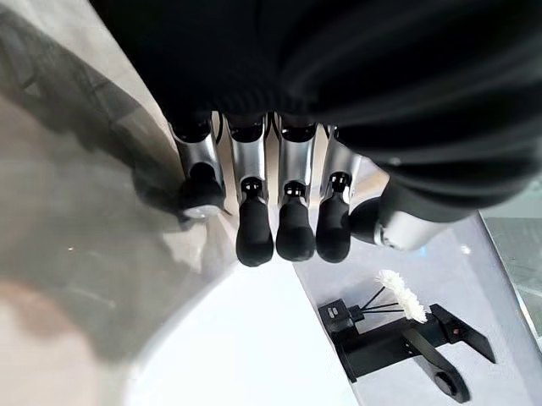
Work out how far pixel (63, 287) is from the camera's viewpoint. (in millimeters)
51 mm
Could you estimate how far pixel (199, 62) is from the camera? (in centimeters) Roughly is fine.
6 cm
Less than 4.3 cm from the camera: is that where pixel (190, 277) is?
No
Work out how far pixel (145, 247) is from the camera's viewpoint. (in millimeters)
73 mm
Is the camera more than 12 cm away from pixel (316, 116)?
No
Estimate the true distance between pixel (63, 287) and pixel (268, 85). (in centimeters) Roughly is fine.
6 cm
